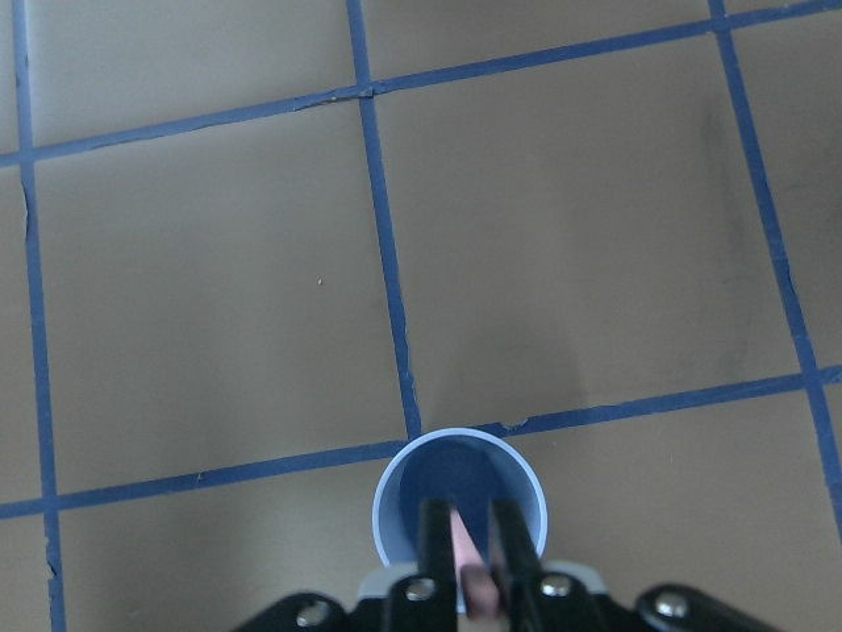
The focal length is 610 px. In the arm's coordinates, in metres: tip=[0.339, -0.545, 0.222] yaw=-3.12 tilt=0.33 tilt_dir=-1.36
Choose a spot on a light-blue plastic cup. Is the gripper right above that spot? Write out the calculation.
Light-blue plastic cup: pixel (463, 466)
Where the gripper would land: (470, 488)
Offset right in the image ≈ -0.004 m
Offset up in the image ≈ 0.012 m
Image right, in the arm's axes = (cos(yaw), sin(yaw)) = (cos(-3.12), sin(-3.12)) = (-1.000, -0.022)
Image up, in the arm's axes = (-sin(yaw), cos(yaw)) = (0.022, -1.000)
Move = offset right * image right + offset up * image up = -0.004 * (-1.000, -0.022) + 0.012 * (0.022, -1.000) = (0.004, -0.012) m
Target = tip + move = (0.339, -0.545) + (0.004, -0.012) = (0.343, -0.557) m
Distance to move = sqrt(0.004^2 + (-0.012)^2) = 0.013 m
Lined up (within 0.02 m)? 0.013 < 0.02, so yes
